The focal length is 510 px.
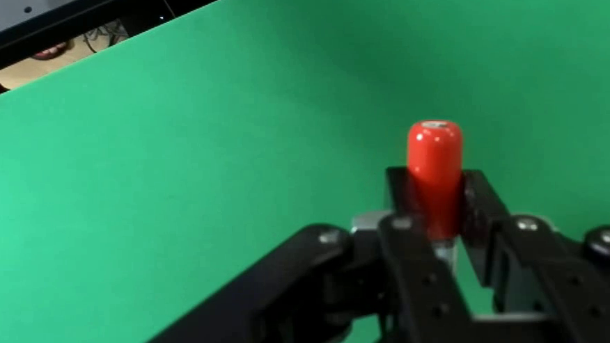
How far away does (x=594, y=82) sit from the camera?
1.169ft

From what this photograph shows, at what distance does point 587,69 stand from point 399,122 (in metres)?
0.146

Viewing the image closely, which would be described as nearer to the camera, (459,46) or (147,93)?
(459,46)

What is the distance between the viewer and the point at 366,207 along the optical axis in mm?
353

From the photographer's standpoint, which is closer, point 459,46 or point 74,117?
point 459,46

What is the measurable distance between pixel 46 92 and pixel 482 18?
0.347m

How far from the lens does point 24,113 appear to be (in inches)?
16.26

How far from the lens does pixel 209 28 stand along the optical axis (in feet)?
1.362

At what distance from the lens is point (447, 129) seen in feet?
0.516

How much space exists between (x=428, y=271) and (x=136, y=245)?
0.303 m

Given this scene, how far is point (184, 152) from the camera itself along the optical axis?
384mm

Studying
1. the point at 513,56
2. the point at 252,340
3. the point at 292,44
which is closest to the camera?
the point at 252,340

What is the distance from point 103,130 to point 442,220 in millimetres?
310

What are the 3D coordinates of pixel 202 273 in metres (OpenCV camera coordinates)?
(-0.068, 0.069, 0.355)

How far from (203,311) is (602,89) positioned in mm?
358

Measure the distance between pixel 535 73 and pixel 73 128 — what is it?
0.351 metres

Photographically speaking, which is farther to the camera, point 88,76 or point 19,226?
point 88,76

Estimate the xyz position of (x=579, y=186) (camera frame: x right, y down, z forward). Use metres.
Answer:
(0.188, 0.010, 0.336)

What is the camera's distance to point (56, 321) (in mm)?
358

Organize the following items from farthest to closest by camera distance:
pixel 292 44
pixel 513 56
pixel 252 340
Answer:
1. pixel 292 44
2. pixel 513 56
3. pixel 252 340

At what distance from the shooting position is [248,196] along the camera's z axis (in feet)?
1.203

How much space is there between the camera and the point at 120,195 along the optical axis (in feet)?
1.246

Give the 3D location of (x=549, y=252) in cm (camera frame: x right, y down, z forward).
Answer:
(5.4, 1.8, 11.0)
